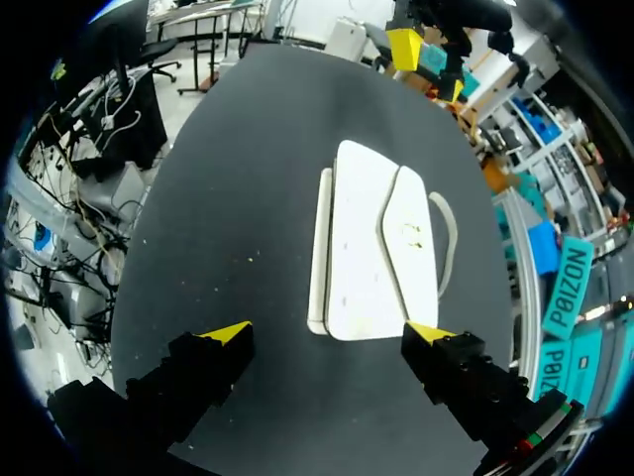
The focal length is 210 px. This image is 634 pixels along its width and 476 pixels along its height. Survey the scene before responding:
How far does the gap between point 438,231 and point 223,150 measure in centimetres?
33.3

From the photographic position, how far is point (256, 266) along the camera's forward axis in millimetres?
197

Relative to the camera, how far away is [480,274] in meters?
0.316

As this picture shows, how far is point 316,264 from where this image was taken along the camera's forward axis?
21.8 centimetres

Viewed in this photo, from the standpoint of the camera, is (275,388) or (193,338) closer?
(193,338)

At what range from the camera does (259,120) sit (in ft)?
0.842

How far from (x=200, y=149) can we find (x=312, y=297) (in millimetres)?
231

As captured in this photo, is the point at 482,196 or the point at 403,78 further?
the point at 403,78

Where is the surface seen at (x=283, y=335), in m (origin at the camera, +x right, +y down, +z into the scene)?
(-0.042, 0.084, 0.184)

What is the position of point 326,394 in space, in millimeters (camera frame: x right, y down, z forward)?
(-2, 150, 176)

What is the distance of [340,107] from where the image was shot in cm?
32.5

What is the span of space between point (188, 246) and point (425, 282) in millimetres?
241

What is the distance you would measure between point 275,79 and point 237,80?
0.076 m

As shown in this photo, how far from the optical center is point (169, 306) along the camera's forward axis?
0.154m

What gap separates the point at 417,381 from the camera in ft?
0.693

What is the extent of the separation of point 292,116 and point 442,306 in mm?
361

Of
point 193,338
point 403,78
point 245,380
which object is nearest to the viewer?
point 193,338

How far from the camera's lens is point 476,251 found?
33.0 centimetres

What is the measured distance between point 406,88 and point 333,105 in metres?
0.378

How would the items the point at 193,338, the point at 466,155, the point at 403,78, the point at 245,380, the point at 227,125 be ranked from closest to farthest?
the point at 193,338
the point at 245,380
the point at 227,125
the point at 466,155
the point at 403,78

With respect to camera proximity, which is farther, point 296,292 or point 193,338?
point 296,292

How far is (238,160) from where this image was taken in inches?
8.90

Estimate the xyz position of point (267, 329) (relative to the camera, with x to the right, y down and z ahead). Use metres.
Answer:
(-0.056, 0.078, 0.182)
